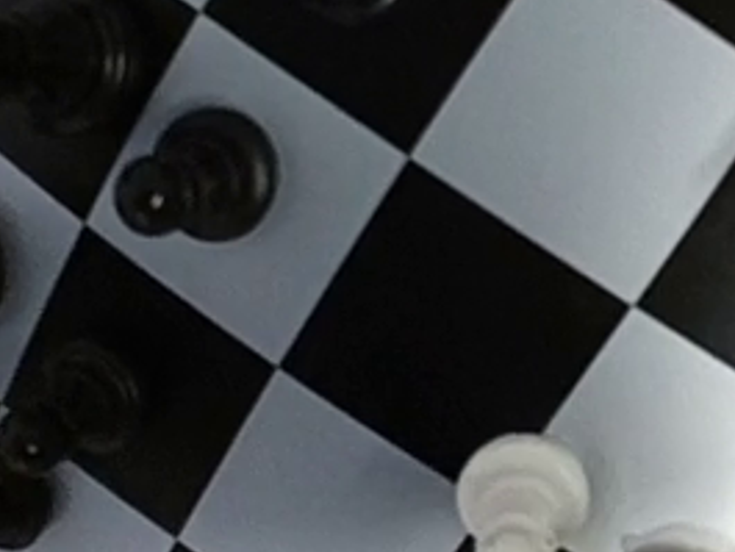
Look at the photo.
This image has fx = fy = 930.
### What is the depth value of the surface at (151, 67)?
about 4.5 inches

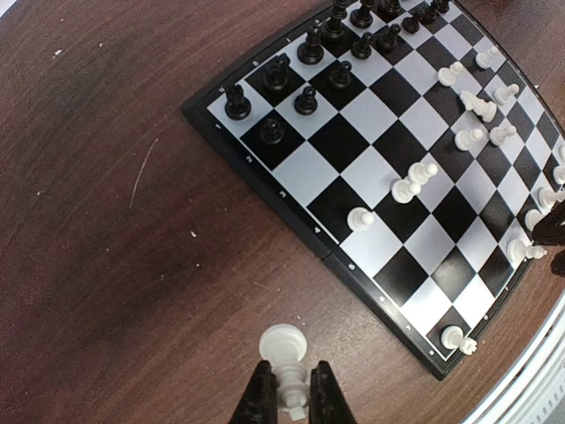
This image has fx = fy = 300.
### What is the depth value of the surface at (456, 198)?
about 7.8 inches

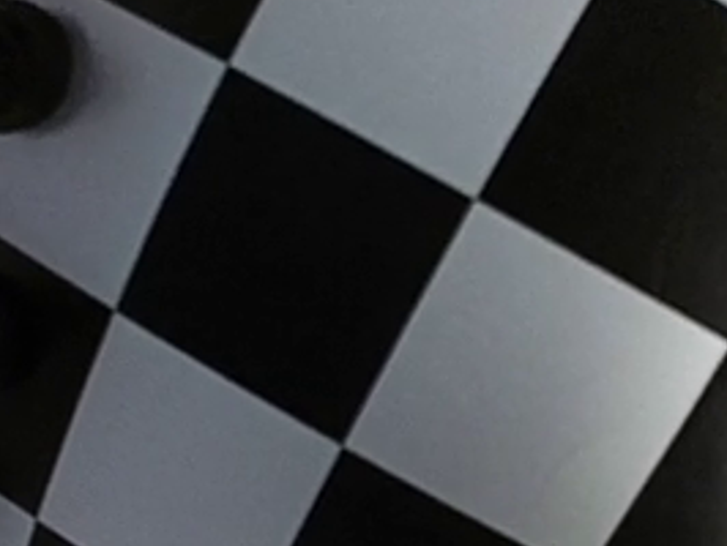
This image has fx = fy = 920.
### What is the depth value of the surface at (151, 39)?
about 4.1 inches

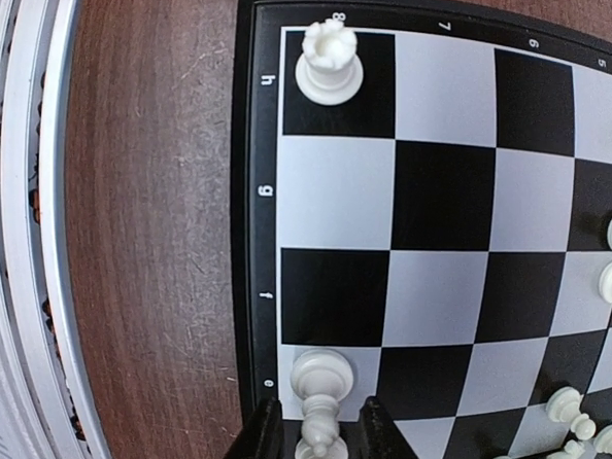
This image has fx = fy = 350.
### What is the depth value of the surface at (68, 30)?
about 4.2 inches

